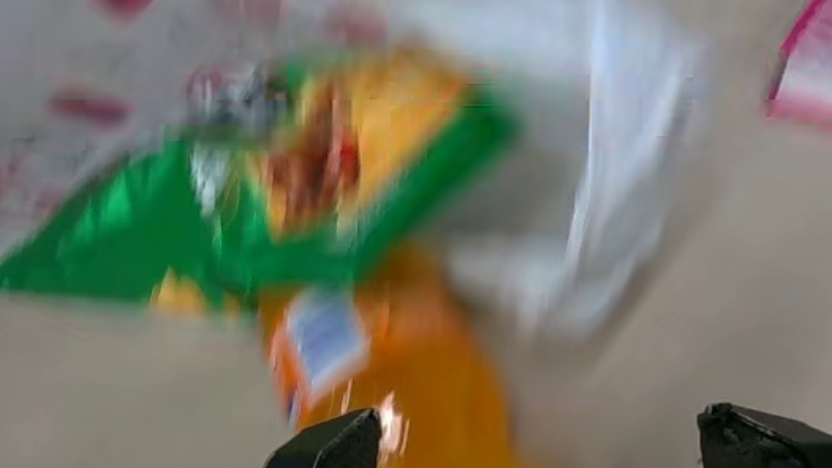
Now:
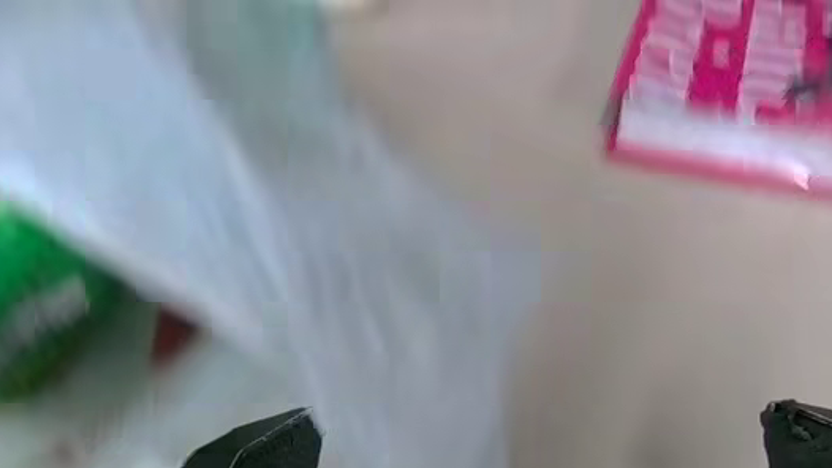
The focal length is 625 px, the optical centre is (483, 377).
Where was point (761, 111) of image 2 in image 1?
out of view
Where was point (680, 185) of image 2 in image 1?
[827, 137]
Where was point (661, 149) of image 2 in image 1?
[814, 103]
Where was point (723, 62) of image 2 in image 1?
out of view
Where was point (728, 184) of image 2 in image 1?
out of view
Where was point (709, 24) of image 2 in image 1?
out of view
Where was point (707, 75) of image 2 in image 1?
out of view
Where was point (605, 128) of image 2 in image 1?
[768, 89]
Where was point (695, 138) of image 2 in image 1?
out of view
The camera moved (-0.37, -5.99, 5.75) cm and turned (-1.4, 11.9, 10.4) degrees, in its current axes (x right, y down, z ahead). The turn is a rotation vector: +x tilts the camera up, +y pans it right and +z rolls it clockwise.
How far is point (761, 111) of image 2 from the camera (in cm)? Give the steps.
Match in image 1: out of view, so can't triangulate
Estimated depth ≈ 21.9 cm
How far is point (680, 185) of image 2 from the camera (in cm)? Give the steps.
Match in image 1: (827, 137)
Lens distortion: small
Without the rotation = (827, 137) rotated by (1.4, -11.9, -10.4) degrees = (631, 96)
Shift in y = 96 - 185 = -89 px
Pixels from centre = 96 - 377 = -281 px
Depth = (focal length · move down - pixels from centre · move ahead) / shift = (625 · (-5.99) - (-281) · 5.75) / (-89) = (-3743.75 - (-1615.75)) / (-89) = -2128 / (-89) = 23.9 cm
